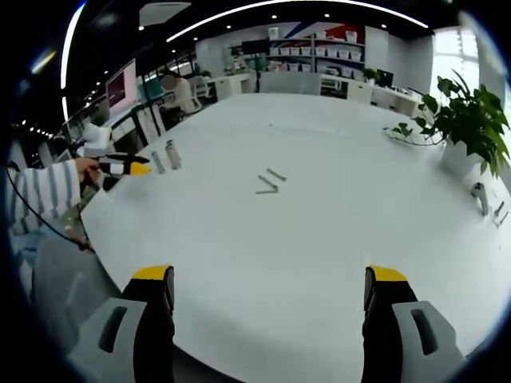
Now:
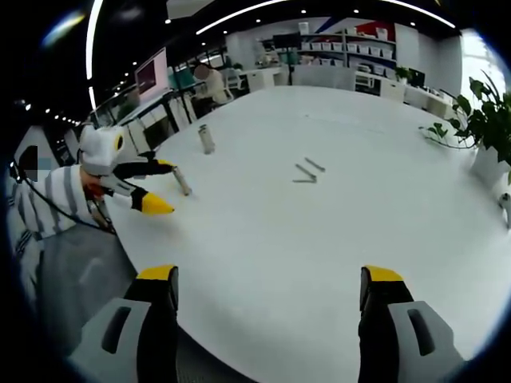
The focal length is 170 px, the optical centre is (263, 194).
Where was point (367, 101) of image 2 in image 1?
[333, 105]
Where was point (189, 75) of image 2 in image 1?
[158, 85]
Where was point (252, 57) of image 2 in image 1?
[221, 63]
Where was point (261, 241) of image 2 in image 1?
[228, 254]
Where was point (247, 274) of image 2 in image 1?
[218, 287]
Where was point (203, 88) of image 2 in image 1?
[171, 98]
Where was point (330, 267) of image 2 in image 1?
[296, 274]
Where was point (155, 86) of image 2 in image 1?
[124, 99]
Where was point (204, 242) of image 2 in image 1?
[175, 258]
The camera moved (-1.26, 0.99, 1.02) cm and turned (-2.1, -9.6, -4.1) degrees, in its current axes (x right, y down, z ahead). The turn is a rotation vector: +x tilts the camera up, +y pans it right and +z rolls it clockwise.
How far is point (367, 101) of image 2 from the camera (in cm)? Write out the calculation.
Match in image 1: (333, 105)
Lens distortion: too large to triangulate
Depth by eye ≈ 60.0 cm
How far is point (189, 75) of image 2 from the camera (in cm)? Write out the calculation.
Match in image 1: (158, 85)
Lens distortion: too large to triangulate
Depth by eye ≈ 140.4 cm
